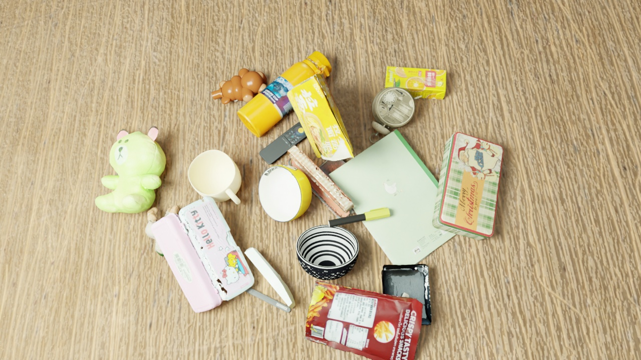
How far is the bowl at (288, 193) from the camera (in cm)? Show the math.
Endpoints: (283, 165), (283, 222)
Real size ~ 11.8 cm
Size in the image = 222 - 165 = 57 px
Focal length ~ 460 px
Distance = focal length * real size / size in the image = 460 * 11.8 / 57 = 95.2 cm
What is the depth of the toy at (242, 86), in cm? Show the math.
Endpoints: (221, 102), (264, 74)
Real size ~ 11.9 cm
Size in the image = sqrt((264 - 221)**2 + (102 - 74)**2) = 51 px
Distance = focal length * real size / size in the image = 460 * 11.9 / 51 = 107.3 cm
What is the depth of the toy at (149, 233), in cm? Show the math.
Endpoints: (177, 205), (159, 255)
Real size ~ 10.8 cm
Size in the image = sqrt((177 - 159)**2 + (255 - 205)**2) = 53 px
Distance = focal length * real size / size in the image = 460 * 10.8 / 53 = 93.7 cm
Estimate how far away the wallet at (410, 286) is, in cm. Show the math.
Endpoints: (422, 264), (422, 324)
Real size ~ 11.6 cm
Size in the image = 324 - 264 = 60 px
Distance = focal length * real size / size in the image = 460 * 11.6 / 60 = 88.9 cm
